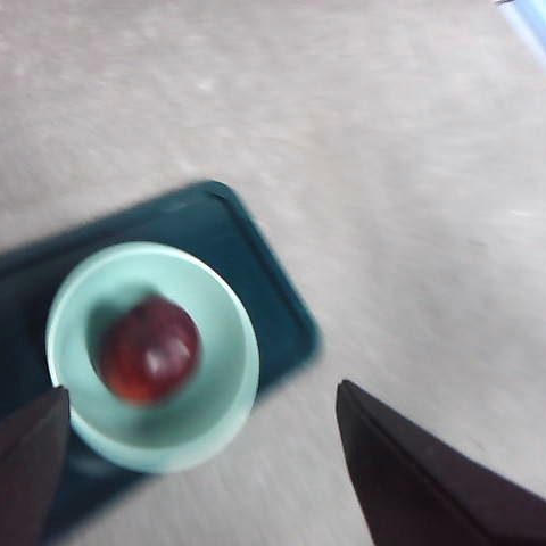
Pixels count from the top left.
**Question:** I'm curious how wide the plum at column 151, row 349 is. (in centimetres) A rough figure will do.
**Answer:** 6

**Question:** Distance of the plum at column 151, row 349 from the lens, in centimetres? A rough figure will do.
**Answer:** 29

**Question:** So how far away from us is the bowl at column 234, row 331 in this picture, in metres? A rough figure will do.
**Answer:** 0.33

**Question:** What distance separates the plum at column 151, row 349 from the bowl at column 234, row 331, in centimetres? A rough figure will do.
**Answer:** 6

